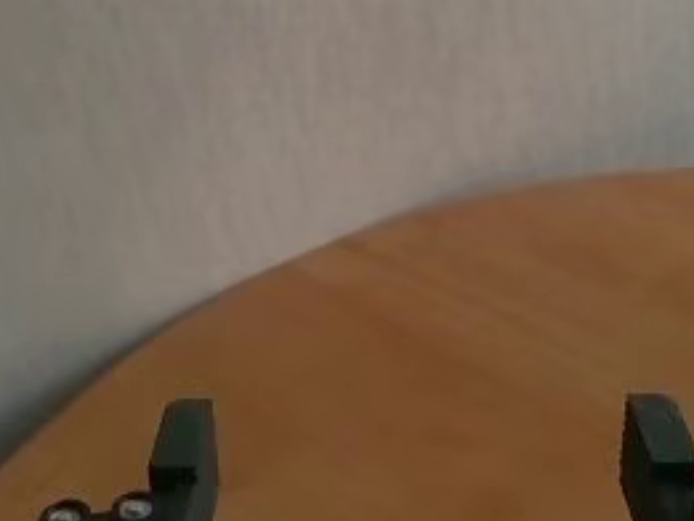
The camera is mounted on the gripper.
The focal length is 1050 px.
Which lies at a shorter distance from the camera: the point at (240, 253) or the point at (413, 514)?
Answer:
the point at (413, 514)
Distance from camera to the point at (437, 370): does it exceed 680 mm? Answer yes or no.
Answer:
no
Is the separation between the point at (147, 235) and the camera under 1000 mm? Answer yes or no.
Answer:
yes
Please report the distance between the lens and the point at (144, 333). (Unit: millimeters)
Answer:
about 527 mm
